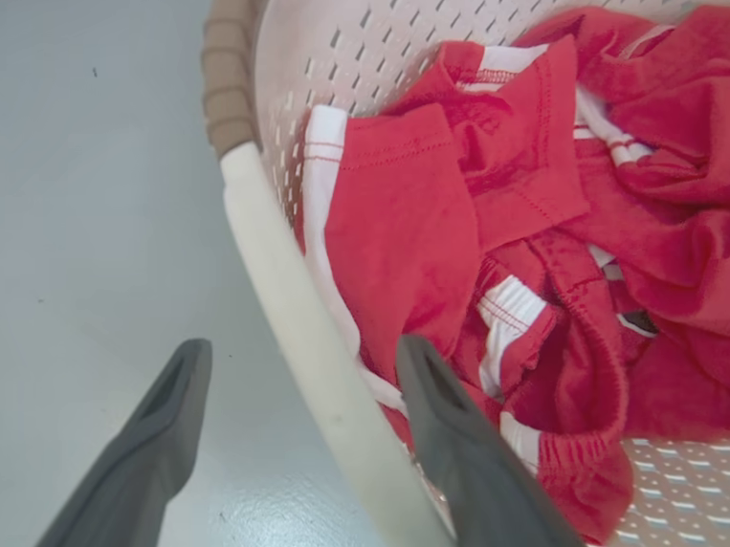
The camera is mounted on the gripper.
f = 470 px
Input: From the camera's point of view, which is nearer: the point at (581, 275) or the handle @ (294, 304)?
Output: The handle @ (294, 304).
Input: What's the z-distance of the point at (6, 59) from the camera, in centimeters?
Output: 19.4 cm.
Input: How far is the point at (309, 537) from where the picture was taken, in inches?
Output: 7.6 in.
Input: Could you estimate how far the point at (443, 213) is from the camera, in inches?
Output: 7.0 in.
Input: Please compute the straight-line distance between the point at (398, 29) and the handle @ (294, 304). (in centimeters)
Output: 13.1 cm.
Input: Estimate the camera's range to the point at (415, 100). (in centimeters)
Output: 19.2 cm.
